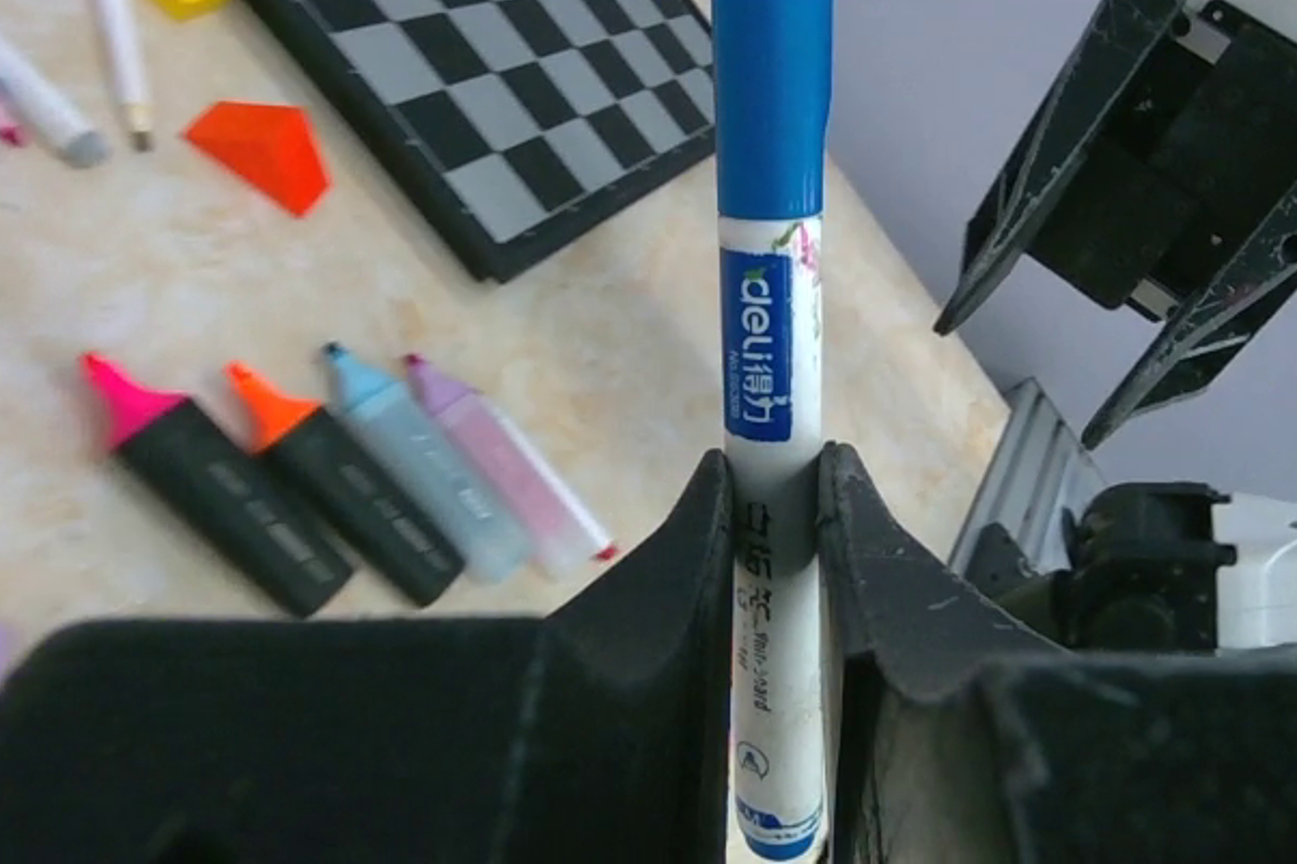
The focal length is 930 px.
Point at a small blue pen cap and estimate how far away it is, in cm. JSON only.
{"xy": [772, 14], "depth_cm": 12.0}
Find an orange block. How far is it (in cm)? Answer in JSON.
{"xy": [253, 136], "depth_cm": 33.4}
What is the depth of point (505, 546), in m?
0.33
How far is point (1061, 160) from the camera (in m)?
0.28
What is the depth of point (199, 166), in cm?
33.0
